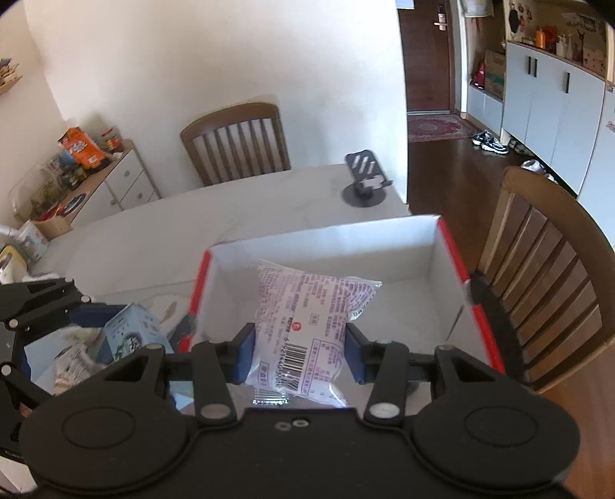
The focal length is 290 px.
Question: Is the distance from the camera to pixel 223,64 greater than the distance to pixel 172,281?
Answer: yes

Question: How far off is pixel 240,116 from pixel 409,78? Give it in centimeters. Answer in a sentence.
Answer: The Euclidean distance from pixel 409,78 to pixel 240,116 measures 212.4 cm.

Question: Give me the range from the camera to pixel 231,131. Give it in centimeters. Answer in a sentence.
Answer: The camera is separated from pixel 231,131 by 116.1 cm.

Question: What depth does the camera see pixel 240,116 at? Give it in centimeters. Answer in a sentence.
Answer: The camera sees pixel 240,116 at a depth of 107.1 cm.

